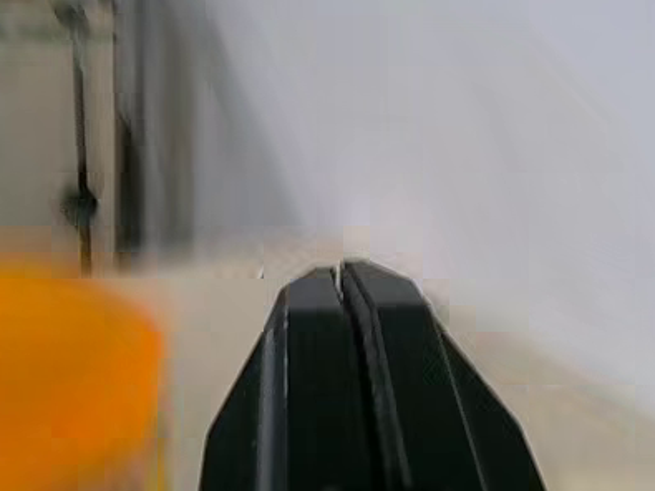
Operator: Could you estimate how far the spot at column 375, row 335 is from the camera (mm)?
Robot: 73 mm
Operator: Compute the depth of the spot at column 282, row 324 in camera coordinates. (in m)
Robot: 0.075 m
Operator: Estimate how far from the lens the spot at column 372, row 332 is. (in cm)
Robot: 7.3 cm
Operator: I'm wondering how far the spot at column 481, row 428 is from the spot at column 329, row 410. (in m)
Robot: 0.015 m
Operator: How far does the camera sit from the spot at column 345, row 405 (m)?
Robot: 0.065 m
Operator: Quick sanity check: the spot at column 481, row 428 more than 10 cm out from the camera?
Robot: No
